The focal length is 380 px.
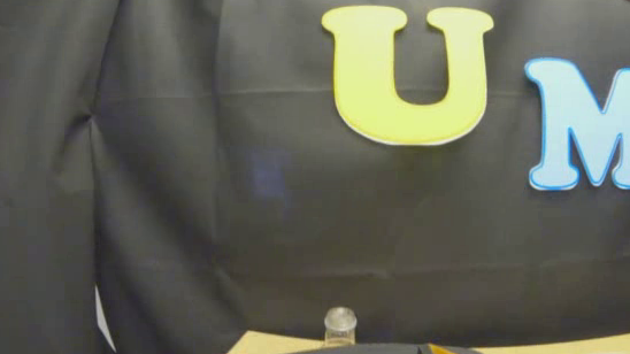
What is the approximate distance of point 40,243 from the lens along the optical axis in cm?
62.3

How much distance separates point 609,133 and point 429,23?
494mm

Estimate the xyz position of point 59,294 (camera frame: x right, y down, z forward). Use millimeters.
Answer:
(-583, 294, 642)

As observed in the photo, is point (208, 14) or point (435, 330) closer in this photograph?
point (435, 330)

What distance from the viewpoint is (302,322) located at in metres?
0.73

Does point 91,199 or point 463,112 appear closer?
point 463,112

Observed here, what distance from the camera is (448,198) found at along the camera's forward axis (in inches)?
26.98

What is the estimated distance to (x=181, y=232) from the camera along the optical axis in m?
0.76

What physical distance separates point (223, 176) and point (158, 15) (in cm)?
50.0

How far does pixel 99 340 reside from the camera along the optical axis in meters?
0.72

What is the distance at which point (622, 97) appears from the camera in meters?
0.61

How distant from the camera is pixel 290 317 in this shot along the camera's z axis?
0.74 m

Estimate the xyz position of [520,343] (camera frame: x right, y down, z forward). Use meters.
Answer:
(0.460, 0.430, 0.659)

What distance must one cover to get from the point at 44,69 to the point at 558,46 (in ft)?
3.80

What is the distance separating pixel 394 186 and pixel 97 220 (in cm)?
69.9

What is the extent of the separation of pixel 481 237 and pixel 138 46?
36.45 inches

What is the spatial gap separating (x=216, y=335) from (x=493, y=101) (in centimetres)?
86.4

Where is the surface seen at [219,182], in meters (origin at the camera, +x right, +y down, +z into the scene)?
(-0.200, 0.012, 0.745)

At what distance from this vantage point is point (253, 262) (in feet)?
2.43

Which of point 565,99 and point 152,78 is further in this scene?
point 152,78

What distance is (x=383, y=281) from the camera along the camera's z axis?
706 mm
